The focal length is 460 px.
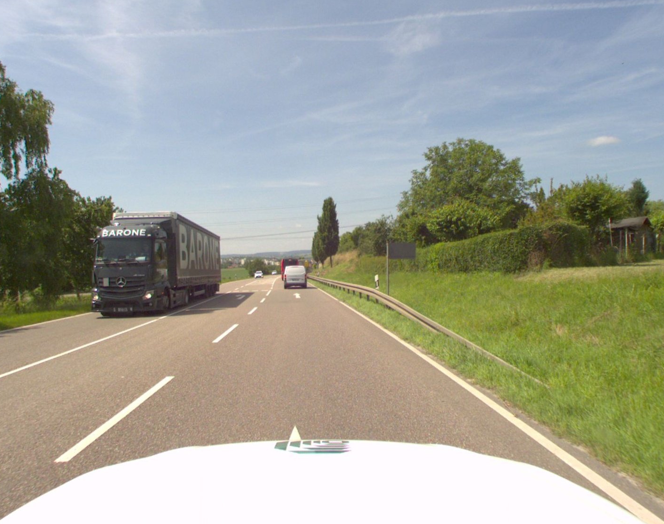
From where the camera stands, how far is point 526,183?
43049 millimetres

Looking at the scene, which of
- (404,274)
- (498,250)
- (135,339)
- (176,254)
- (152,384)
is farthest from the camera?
(404,274)

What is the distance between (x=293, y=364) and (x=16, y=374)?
170 inches

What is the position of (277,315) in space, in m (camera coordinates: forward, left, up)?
(15.11, 1.86, -1.78)

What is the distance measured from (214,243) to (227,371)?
23614mm

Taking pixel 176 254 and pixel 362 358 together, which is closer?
pixel 362 358

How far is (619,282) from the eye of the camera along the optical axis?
30.5 ft

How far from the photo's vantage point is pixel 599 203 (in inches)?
748

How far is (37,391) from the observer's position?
18.9 feet

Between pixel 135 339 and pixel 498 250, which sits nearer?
pixel 135 339

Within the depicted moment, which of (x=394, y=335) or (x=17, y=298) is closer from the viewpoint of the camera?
(x=394, y=335)

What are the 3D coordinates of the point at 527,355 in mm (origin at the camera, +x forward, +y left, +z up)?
(6447, -2661, -1268)

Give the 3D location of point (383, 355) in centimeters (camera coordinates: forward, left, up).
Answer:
(794, -87, -159)

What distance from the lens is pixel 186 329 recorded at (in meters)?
12.0

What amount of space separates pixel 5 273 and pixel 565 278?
71.6 ft

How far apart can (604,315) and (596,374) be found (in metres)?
3.32

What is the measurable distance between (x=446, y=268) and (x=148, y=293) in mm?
13736

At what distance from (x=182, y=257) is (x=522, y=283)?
1370 cm

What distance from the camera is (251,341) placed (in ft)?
32.1

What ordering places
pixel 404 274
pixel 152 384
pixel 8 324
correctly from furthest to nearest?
pixel 404 274 → pixel 8 324 → pixel 152 384

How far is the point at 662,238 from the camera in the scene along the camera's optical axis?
26.7m

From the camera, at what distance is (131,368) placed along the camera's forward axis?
715 centimetres

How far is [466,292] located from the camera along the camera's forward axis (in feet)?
49.3
